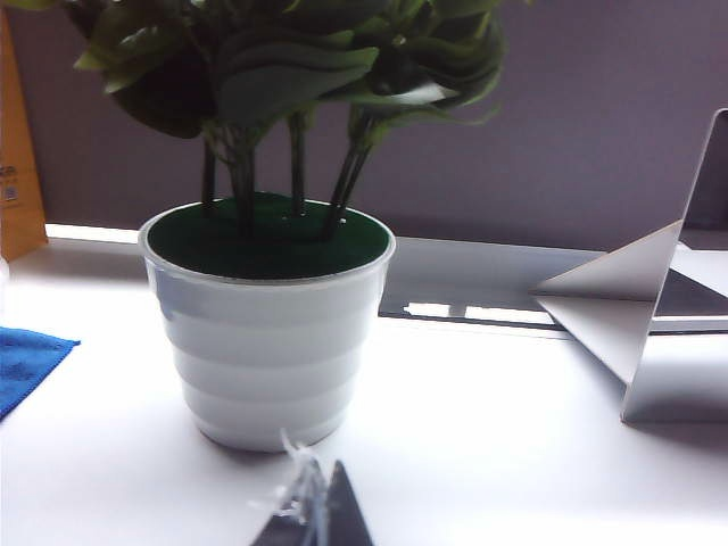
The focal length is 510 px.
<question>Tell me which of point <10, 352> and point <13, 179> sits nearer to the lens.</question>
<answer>From the camera's viewpoint, the closer of point <10, 352> and point <13, 179> is point <10, 352>.</answer>
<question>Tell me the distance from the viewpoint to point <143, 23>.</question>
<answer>Point <143, 23> lies at roughly 0.229 metres from the camera.</answer>
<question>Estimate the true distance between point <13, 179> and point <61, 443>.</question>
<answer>In the real scene, point <13, 179> and point <61, 443> are separated by 0.365 metres, point to point.</answer>
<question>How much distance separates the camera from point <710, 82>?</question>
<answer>Looking through the camera, point <710, 82> is about 0.540 metres away.</answer>
